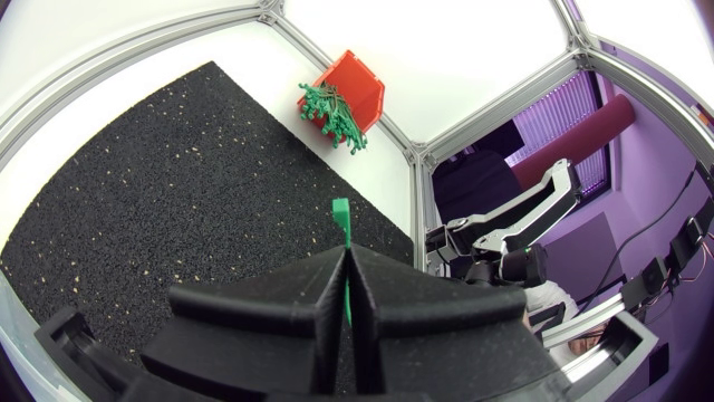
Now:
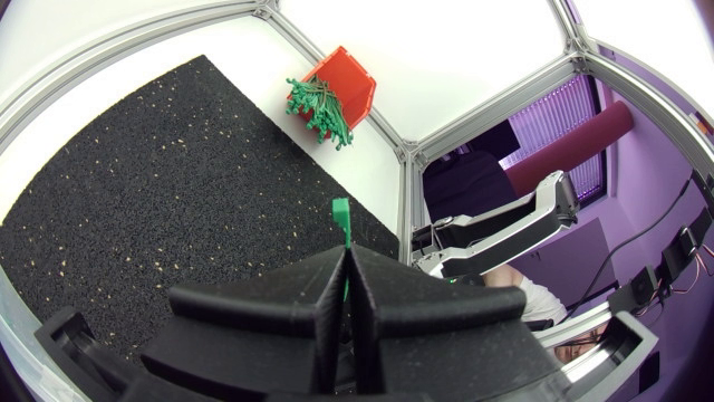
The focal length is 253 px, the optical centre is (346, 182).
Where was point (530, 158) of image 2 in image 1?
[534, 155]
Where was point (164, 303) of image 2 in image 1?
hidden
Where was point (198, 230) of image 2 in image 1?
[217, 240]
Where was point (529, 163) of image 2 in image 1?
[533, 160]
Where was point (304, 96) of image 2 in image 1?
[317, 101]
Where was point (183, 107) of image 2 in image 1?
[195, 115]
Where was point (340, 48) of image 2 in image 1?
[348, 52]
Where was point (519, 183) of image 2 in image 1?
[525, 180]
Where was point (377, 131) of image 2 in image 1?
[386, 134]
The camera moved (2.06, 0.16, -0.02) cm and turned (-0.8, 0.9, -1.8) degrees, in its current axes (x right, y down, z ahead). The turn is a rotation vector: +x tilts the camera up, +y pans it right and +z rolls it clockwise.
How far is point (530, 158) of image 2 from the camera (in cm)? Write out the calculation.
Match in image 1: (534, 155)
Lens distortion: too large to triangulate
Depth by eye ≈ 201.4 cm
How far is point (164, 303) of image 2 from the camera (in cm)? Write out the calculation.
Match in image 1: hidden, so can't triangulate
Depth by eye ≈ 19.0 cm
